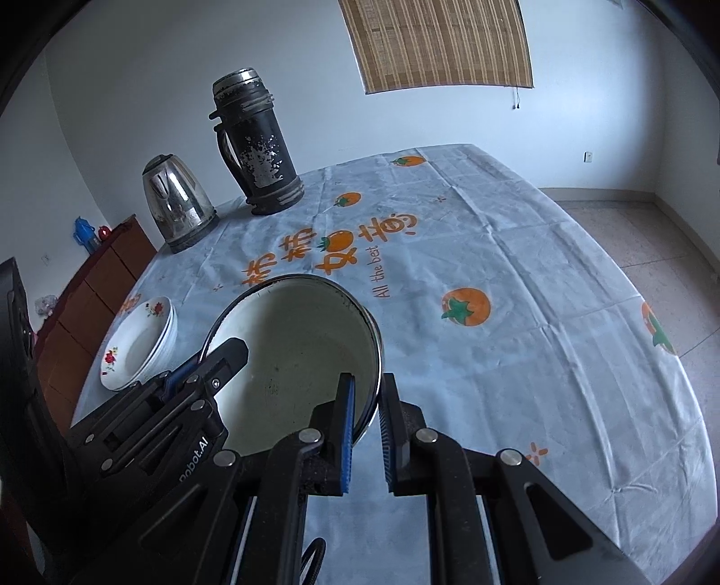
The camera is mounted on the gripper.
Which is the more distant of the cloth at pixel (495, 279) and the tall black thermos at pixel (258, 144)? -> The tall black thermos.
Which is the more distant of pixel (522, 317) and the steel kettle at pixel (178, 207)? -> The steel kettle at pixel (178, 207).
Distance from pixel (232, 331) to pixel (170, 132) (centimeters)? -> 216 cm.
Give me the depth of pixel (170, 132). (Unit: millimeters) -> 1308 mm.
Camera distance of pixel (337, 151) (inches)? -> 63 in.
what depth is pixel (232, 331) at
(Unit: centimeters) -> 15 cm.
